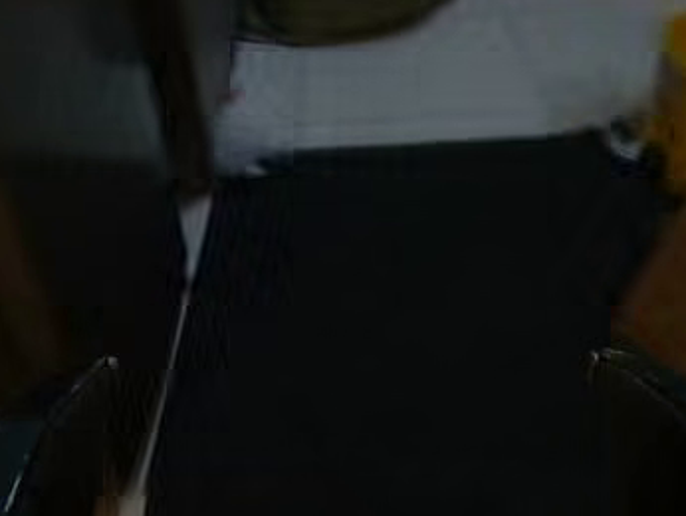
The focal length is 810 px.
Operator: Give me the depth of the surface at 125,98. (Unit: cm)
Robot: 104.8 cm.
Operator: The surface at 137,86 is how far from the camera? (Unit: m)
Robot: 1.095 m.
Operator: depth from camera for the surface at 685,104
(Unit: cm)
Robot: 133.4 cm.
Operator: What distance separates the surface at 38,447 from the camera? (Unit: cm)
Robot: 7.9 cm.
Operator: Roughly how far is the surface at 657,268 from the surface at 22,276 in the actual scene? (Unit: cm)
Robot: 76.3 cm.
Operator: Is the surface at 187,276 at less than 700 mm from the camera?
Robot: No.
